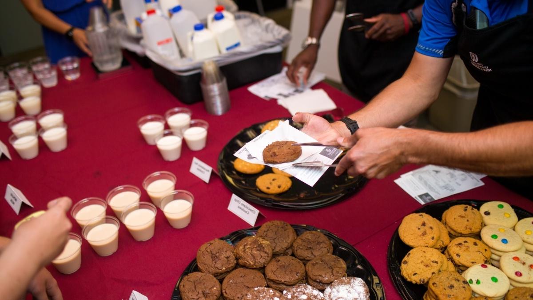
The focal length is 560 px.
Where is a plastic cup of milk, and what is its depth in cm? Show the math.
Position in the image: (69, 255)
Edges: (63, 273), (78, 234)
Size in pixels = √((78 - 63)² + (273 - 234)²) = 42 px
True size ≈ 8.0 cm
Distance from the camera = focal length · true size / size in pixels = 560 · 8.0 / 42 = 106.7 cm
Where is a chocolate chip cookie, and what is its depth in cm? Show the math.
Position in the image: (277, 235)
Edges: (261, 226), (292, 243)
Size in pixels = √((292 - 261)² + (243 - 226)²) = 35 px
True size ≈ 6.8 cm
Distance from the camera = focal length · true size / size in pixels = 560 · 6.8 / 35 = 108.8 cm
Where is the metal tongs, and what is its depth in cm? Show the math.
Position in the image: (319, 145)
Edges: (291, 144), (351, 147)
Size in pixels = √((351 - 291)² + (147 - 144)²) = 60 px
True size ≈ 11.8 cm
Distance from the camera = focal length · true size / size in pixels = 560 · 11.8 / 60 = 110.1 cm
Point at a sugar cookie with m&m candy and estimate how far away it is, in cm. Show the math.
Position in the image: (487, 281)
Edges: (463, 271), (508, 290)
Size in pixels = √((508 - 463)² + (290 - 271)²) = 49 px
True size ≈ 8.3 cm
Distance from the camera = focal length · true size / size in pixels = 560 · 8.3 / 49 = 94.9 cm
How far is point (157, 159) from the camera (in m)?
1.401
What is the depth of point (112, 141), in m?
1.503
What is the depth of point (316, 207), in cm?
117.2
